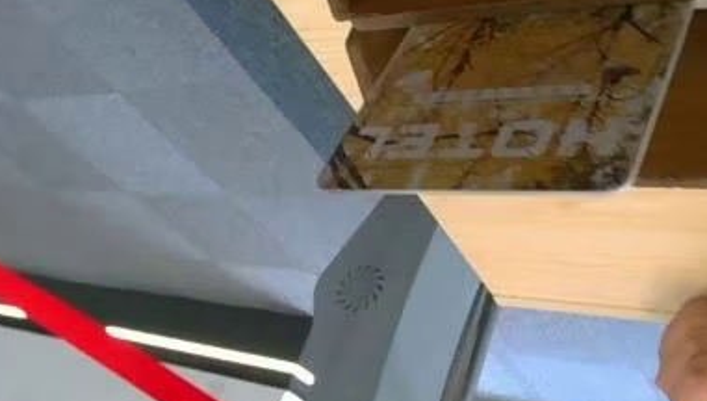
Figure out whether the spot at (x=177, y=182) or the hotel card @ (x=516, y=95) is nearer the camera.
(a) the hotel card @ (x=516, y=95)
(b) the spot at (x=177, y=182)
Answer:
a
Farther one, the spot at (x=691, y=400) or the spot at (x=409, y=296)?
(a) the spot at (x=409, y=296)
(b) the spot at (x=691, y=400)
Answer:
a
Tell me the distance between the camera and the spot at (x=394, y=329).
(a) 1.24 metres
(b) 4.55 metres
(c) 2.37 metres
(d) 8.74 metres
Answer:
a
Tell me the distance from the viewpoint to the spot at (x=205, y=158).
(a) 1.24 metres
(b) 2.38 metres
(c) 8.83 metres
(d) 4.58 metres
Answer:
b
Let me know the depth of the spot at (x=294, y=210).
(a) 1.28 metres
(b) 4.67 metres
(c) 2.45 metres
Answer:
c
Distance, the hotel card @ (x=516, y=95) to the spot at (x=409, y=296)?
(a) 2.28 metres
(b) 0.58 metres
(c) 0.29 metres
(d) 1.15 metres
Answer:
d
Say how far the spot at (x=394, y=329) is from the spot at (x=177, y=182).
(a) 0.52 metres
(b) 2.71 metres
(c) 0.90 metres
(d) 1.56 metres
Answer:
d
